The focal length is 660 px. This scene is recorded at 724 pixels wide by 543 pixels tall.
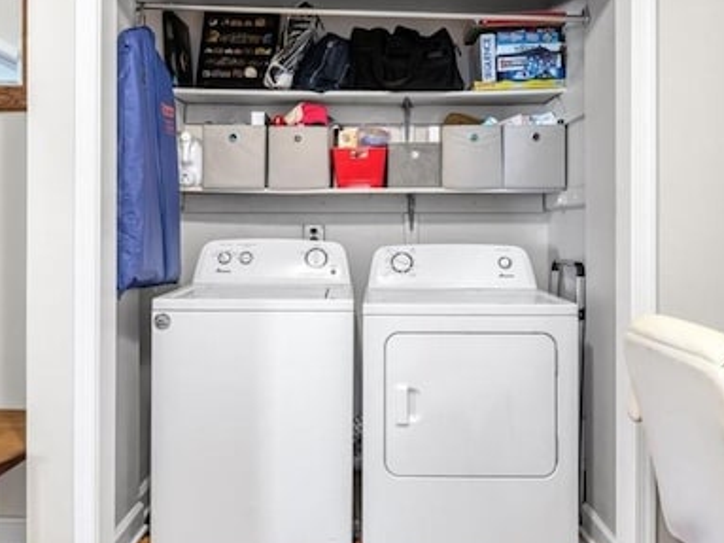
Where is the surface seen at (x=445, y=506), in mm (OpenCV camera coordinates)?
(279, 780, 2227)

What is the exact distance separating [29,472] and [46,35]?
4.10 feet

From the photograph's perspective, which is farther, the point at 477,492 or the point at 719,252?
the point at 477,492

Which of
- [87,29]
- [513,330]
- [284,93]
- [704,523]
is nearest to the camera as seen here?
[704,523]

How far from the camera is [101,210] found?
6.17ft

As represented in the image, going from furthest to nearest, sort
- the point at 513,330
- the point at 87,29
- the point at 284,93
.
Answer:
the point at 284,93, the point at 513,330, the point at 87,29

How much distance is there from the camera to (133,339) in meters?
2.42

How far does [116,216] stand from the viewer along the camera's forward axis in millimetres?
1995

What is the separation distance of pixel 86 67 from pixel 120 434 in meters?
1.22

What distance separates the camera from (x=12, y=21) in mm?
2349

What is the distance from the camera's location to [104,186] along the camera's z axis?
1.91 m

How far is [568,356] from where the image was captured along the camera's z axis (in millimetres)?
2202

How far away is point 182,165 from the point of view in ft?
8.60

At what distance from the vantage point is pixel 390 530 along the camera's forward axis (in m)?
2.24

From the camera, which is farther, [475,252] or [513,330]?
[475,252]

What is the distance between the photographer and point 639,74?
182 centimetres

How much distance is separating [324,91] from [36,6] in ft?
3.58

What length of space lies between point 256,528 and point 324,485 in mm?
270

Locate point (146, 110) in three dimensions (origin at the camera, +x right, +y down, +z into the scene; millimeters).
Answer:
(-685, -512, 2072)

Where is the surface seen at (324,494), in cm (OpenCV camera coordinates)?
(-13, 75, 225)

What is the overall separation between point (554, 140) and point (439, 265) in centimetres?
68

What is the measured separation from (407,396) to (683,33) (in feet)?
4.54

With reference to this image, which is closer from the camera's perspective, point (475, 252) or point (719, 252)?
point (719, 252)
